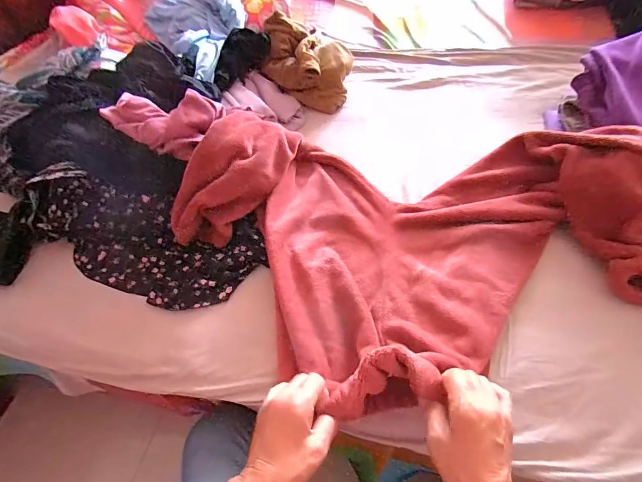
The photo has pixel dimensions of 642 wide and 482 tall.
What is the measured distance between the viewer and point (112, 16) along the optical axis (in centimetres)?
108.7

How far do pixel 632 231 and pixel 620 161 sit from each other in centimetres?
9.6

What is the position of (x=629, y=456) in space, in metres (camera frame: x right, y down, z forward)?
(0.340, 0.237, 0.384)

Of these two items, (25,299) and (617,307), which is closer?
(617,307)

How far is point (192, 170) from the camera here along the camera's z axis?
559 mm

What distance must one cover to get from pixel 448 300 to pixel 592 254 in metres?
0.223

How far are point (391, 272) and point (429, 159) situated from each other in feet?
0.933

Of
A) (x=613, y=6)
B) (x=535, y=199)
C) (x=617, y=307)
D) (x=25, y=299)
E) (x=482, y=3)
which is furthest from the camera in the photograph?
(x=482, y=3)

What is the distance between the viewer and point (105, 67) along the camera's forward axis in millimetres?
797

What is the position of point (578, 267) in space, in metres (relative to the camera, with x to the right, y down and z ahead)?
(0.370, 0.039, 0.509)

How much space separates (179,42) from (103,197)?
59.0cm

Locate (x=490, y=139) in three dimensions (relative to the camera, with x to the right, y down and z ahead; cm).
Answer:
(34.4, -20.4, 72.8)

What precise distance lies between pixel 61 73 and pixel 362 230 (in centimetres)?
70.5

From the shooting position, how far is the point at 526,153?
572 millimetres

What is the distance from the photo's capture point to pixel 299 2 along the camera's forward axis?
1.263 metres

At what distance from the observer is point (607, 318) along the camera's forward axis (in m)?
0.472

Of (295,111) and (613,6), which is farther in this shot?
(613,6)

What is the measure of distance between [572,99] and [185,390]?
0.798 metres

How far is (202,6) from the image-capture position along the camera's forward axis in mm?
1080

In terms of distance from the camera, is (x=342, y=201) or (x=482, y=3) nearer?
(x=342, y=201)

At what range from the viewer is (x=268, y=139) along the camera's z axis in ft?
2.052

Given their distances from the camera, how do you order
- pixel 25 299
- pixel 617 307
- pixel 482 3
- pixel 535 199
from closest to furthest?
pixel 617 307 → pixel 535 199 → pixel 25 299 → pixel 482 3

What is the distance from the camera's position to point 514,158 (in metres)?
0.585
